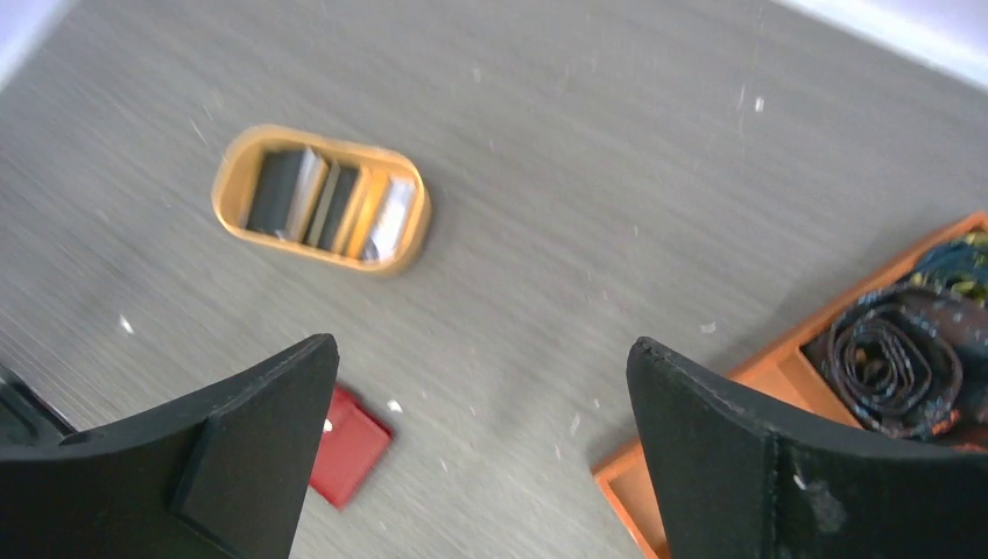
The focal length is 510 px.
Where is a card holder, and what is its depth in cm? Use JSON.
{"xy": [346, 448], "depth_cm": 41.3}
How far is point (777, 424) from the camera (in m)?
0.081
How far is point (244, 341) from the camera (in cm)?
46.3
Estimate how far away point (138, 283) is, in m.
0.488
